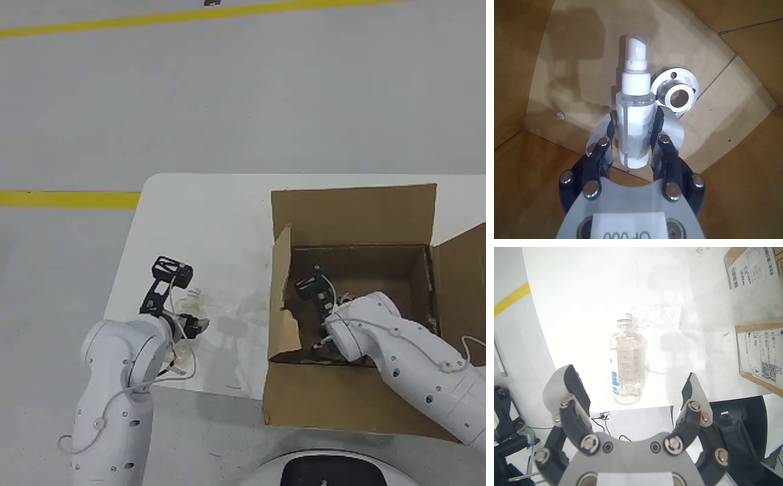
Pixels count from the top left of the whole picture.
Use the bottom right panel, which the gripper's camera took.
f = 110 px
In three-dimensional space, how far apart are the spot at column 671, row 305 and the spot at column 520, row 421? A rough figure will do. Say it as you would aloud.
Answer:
two hundred five centimetres
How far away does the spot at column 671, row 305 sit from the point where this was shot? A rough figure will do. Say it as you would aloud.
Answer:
twenty-three centimetres
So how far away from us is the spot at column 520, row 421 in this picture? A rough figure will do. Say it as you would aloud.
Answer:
one hundred twenty-four centimetres
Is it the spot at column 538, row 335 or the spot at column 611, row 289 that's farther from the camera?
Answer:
the spot at column 538, row 335
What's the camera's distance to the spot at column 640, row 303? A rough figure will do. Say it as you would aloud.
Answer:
twenty-four centimetres
